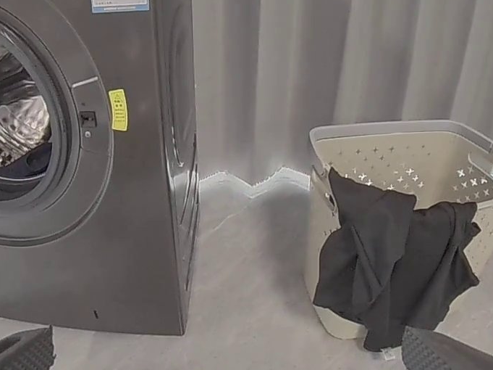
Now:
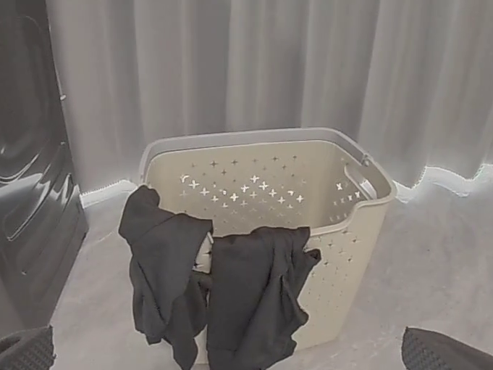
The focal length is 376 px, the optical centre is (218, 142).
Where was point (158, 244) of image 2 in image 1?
[380, 217]
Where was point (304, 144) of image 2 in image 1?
[432, 134]
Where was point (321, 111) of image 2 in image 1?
[417, 108]
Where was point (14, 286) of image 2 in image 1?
[181, 274]
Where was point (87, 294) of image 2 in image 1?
[217, 281]
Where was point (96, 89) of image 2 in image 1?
[207, 81]
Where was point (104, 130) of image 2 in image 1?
[210, 122]
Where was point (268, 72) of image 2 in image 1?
[373, 69]
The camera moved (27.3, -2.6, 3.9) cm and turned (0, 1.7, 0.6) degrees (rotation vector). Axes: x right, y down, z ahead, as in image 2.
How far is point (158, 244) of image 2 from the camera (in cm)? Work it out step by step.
Same point in image 1: (380, 217)
Lens distortion: too large to triangulate
Estimated depth: about 43.8 cm
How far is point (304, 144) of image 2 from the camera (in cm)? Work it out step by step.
Same point in image 1: (432, 134)
Lens distortion: too large to triangulate
Estimated depth: about 72.2 cm
